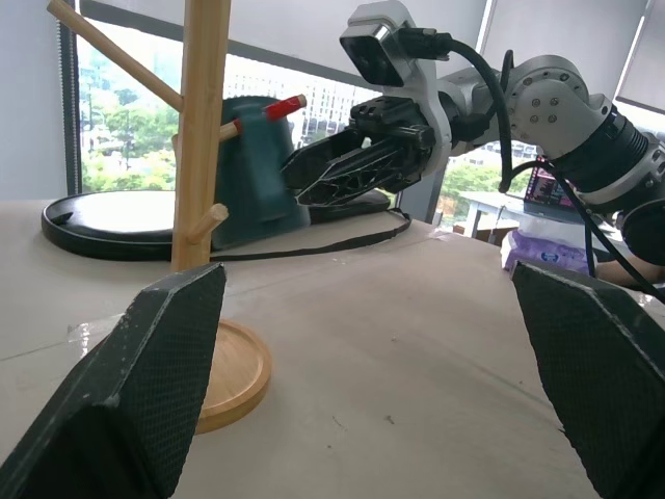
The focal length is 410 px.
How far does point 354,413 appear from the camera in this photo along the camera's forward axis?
273 millimetres

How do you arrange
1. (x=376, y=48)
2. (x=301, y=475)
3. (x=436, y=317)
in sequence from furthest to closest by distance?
1. (x=436, y=317)
2. (x=376, y=48)
3. (x=301, y=475)

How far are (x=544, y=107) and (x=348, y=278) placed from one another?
278 mm

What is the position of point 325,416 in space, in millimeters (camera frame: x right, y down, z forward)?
(-4, 108, 267)

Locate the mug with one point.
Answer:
[250, 172]

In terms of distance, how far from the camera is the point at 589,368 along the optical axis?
0.069 m

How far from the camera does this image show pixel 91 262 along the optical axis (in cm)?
42.7

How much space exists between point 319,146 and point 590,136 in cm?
21.2

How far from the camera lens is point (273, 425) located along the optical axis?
0.252 metres

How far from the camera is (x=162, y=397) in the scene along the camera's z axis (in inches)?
2.61

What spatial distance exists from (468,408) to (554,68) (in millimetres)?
261

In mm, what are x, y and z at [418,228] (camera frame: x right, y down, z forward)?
(166, -43, 787)

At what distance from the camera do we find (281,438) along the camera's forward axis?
242mm

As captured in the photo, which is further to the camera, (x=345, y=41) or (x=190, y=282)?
(x=345, y=41)

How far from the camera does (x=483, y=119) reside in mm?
317

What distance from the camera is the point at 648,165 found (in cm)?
31.8

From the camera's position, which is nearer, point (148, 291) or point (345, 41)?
point (148, 291)
